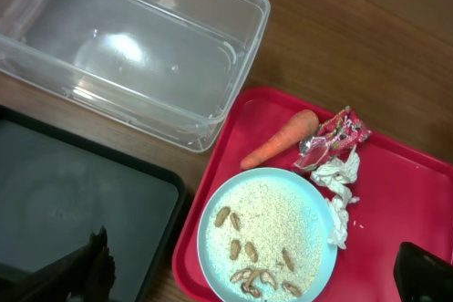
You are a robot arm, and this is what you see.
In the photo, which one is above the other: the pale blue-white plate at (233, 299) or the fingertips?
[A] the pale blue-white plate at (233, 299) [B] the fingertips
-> B
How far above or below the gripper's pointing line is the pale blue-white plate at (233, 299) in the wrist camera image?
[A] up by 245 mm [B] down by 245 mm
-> B
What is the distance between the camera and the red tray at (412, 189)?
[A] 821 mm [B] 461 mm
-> B
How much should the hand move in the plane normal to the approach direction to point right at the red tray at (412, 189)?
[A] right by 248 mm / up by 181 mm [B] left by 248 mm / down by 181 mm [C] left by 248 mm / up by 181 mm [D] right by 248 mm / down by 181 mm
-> D
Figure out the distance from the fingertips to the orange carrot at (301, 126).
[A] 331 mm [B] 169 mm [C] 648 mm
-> A
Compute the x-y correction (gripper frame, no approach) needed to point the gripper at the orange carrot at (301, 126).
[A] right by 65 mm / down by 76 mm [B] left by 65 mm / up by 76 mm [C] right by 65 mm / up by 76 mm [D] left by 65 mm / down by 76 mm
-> A
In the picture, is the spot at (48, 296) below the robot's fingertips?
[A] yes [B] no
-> A
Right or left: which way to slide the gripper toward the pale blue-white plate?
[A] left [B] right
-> A
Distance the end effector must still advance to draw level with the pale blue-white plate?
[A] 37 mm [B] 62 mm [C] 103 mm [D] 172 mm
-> D
